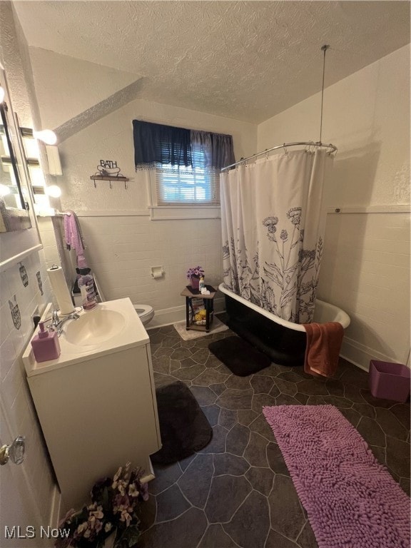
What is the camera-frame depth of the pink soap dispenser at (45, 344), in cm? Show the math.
Opposite edges: (40, 321), (40, 362)
Actual size across the view ≈ 17.4 cm
Size in pixels = 362 − 321 = 41 px
Focal length ≈ 210 px
Depth = focal length × actual size ÷ size in pixels = 210 × 17.4 ÷ 41 = 89.1 cm
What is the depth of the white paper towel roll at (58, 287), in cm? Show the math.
Opposite edges: (52, 266), (68, 314)
Actual size across the view ≈ 30.6 cm
Size in pixels = √((68 − 52)² + (314 − 266)²) = 51 px
Depth = focal length × actual size ÷ size in pixels = 210 × 30.6 ÷ 51 = 126.0 cm
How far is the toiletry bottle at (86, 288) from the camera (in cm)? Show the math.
Opposite edges: (83, 269), (90, 309)
Actual size across the view ≈ 27.3 cm
Size in pixels = √((90 − 83)² + (309 − 269)²) = 41 px
Depth = focal length × actual size ÷ size in pixels = 210 × 27.3 ÷ 41 = 139.8 cm
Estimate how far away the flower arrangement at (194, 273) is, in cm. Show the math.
Opposite edges: (186, 272), (204, 272)
Actual size across the view ≈ 21.7 cm
Size in pixels = 204 − 186 = 18 px
Depth = focal length × actual size ÷ size in pixels = 210 × 21.7 ÷ 18 = 253.2 cm
